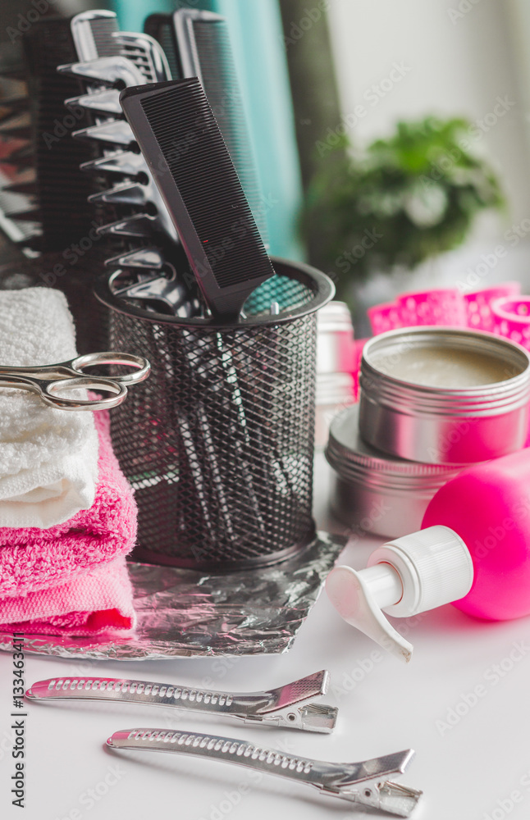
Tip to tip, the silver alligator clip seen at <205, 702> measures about 10.8 centimetres.
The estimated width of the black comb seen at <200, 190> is 2.7 centimetres.
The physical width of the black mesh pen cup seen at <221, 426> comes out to 8.1 centimetres.
